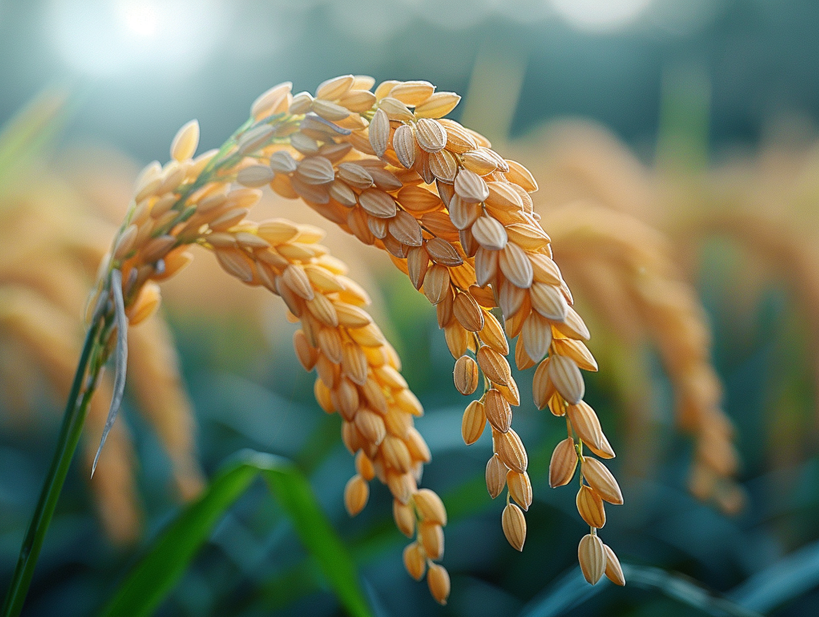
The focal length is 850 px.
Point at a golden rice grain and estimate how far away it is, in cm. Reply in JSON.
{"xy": [567, 378], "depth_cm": 11.3}
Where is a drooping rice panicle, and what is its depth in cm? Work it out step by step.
Position in the image: (306, 295)
Endpoints: (175, 139), (445, 598)
Apparent span = sqrt((445 - 175)**2 + (598 - 139)**2) = 533 px
True span ~ 8.6 cm
Distance from the camera = focal length * true span / apparent span = 850 * 8.6 / 533 = 13.7 cm
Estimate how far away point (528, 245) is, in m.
0.117
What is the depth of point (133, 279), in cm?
13.5
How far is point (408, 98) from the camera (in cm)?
12.8
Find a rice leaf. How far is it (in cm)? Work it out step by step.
Position in the image: (117, 360)
Endpoints: (92, 476), (120, 273)
Apparent span = sqrt((120 - 92)**2 + (476 - 273)**2) = 205 px
True span ~ 2.9 cm
Distance from the camera = focal length * true span / apparent span = 850 * 2.9 / 205 = 12.0 cm
